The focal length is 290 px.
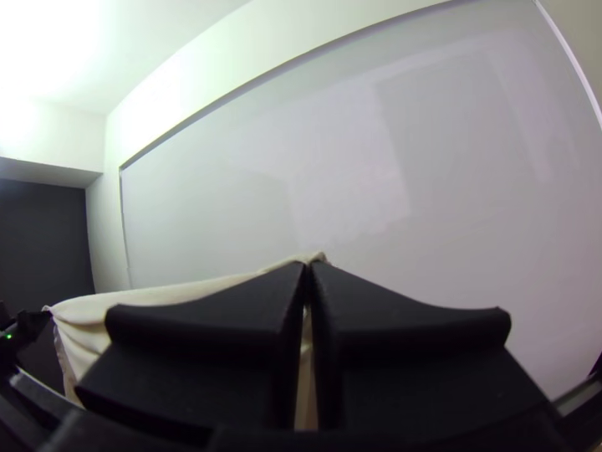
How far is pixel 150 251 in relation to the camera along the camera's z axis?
3.580ft

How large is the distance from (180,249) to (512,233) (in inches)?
41.39

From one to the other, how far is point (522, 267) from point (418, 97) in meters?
0.506

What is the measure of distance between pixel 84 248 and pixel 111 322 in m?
1.936

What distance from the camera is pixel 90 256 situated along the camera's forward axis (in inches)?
56.81

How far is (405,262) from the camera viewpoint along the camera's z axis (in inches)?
26.12

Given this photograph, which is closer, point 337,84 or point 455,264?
point 455,264

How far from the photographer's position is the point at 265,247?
83.3 centimetres

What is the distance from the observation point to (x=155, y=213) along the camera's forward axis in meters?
1.069

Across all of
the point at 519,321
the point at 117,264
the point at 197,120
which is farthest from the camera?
the point at 117,264

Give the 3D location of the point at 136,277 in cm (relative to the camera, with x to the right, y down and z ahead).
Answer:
(-74.8, 25.4, 115.0)

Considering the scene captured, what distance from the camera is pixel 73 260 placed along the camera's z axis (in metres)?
1.364

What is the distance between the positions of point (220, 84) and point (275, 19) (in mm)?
309

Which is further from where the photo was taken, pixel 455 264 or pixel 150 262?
pixel 150 262

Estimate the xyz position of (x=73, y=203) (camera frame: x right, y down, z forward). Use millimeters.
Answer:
(-1467, -90, 1425)

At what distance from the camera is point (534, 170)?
0.513 m

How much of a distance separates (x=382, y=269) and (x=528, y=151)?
47.7cm

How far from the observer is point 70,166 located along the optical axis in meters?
1.210

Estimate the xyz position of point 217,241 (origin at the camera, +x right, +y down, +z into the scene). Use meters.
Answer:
(-0.271, 0.054, 0.915)

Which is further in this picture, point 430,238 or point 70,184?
point 70,184

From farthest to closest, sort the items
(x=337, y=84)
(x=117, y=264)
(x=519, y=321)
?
1. (x=117, y=264)
2. (x=337, y=84)
3. (x=519, y=321)

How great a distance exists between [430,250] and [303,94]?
55.4cm

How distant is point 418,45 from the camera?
2.039 ft
